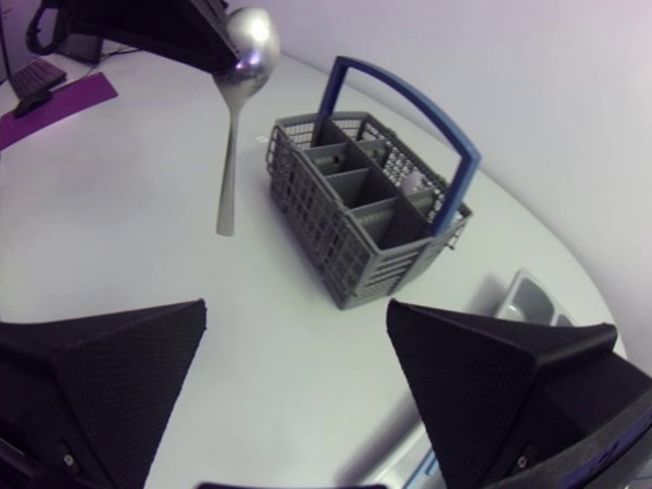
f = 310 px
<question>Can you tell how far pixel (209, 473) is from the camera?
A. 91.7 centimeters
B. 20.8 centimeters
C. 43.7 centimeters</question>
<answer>B</answer>
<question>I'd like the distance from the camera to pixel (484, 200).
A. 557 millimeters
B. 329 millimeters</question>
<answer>A</answer>
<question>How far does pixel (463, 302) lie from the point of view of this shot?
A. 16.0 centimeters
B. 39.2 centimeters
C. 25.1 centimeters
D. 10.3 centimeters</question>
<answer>B</answer>
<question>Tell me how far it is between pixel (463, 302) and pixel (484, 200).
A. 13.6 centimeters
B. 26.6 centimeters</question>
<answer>B</answer>
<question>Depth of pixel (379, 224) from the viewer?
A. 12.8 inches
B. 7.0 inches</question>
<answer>A</answer>
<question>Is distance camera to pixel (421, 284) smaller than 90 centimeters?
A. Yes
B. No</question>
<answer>A</answer>
